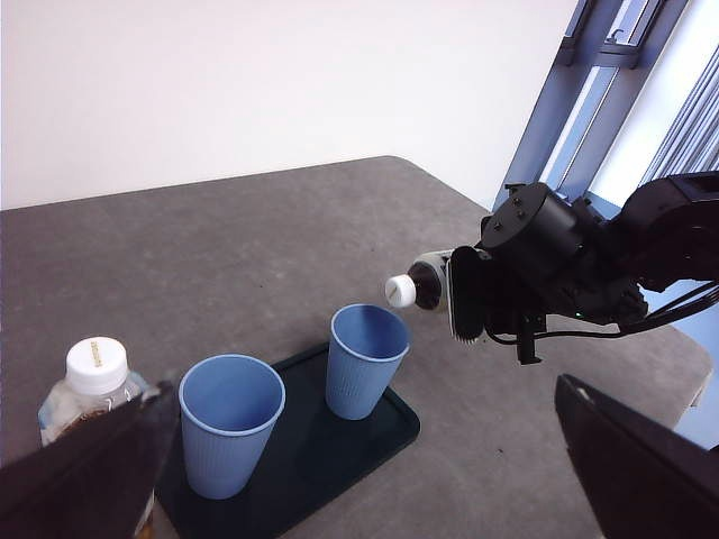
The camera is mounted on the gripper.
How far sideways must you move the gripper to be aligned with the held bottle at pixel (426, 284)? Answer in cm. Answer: 5.4 to the right
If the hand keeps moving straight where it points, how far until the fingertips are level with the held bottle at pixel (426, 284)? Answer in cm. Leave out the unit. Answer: 33.9
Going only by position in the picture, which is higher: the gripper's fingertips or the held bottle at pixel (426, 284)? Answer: the held bottle at pixel (426, 284)
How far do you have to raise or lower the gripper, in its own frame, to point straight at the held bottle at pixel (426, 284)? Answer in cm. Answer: 11.0 down
